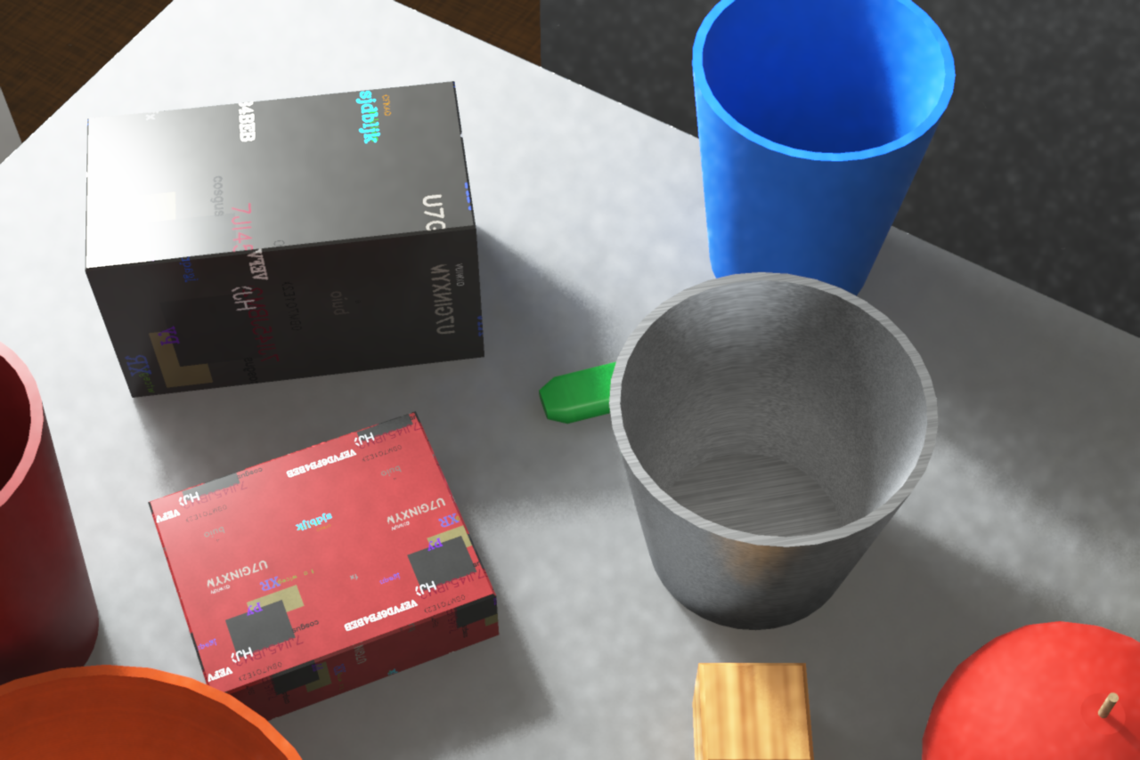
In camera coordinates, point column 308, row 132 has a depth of 55.3cm.
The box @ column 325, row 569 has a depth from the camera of 51.4cm.
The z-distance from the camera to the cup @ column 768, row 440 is 55.9cm.
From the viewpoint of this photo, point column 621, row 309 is 60.2cm away.
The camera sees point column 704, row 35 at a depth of 54.1cm.
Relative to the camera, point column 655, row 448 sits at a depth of 53.5cm.
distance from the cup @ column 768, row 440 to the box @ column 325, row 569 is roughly 14.8cm
